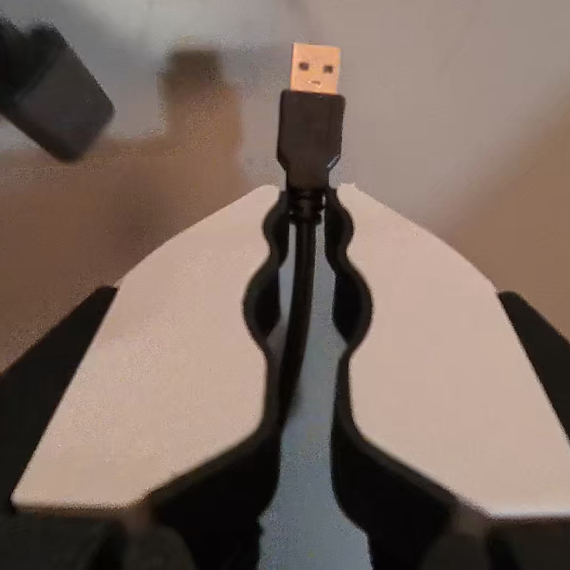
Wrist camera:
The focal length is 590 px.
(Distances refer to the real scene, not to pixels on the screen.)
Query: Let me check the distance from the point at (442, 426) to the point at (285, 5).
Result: approx. 156 mm
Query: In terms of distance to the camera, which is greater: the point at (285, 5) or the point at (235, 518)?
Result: the point at (285, 5)
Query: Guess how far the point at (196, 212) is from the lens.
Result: approx. 171 mm
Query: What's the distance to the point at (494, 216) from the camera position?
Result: approx. 171 mm
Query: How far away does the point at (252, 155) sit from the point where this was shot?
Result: approx. 175 mm
